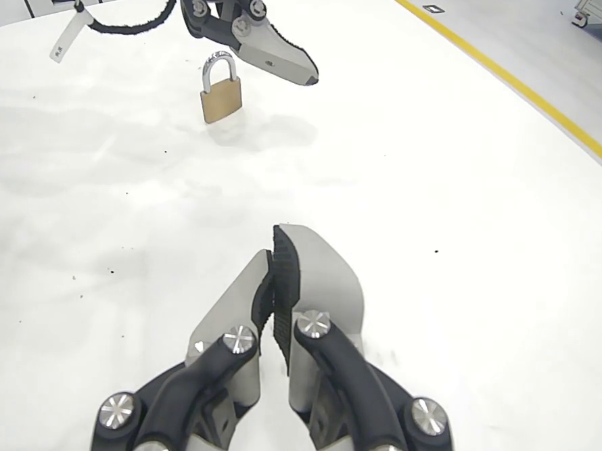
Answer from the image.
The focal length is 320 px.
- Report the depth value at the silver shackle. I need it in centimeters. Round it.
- 29 centimeters
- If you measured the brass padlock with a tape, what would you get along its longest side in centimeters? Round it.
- 6 centimeters
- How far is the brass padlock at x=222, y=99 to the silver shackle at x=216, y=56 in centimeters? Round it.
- 4 centimeters
